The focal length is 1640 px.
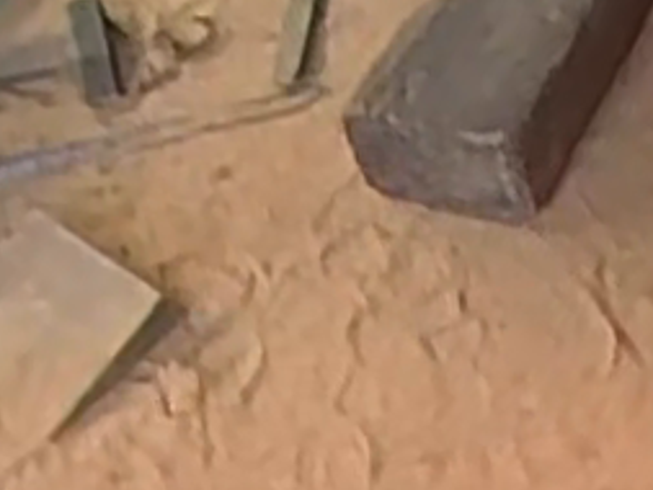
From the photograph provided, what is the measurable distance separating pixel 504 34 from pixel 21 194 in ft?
1.693

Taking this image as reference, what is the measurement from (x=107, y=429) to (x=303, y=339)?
200 millimetres

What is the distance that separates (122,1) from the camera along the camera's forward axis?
5.875 ft

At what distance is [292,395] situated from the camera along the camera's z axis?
5.004 feet

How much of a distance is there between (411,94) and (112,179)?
35.7 centimetres

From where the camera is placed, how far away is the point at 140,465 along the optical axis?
149.3cm

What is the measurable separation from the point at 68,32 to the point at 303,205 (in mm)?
342

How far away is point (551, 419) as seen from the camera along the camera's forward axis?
1.449m

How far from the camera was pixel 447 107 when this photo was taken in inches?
57.17

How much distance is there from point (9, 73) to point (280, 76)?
0.942ft

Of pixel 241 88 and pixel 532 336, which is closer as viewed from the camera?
pixel 532 336

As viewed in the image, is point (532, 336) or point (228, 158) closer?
point (532, 336)

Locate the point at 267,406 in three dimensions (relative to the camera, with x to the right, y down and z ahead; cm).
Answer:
(-5.4, 14.9, 152.2)

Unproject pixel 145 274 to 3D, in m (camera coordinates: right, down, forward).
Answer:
(-0.174, 0.029, 1.604)

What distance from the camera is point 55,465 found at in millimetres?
1497

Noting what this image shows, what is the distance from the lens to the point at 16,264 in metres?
1.590

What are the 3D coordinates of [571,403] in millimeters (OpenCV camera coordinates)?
(218, 142, 1451)

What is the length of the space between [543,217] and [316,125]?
26.9 cm

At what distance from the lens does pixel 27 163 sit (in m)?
1.703

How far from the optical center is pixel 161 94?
173.0 cm
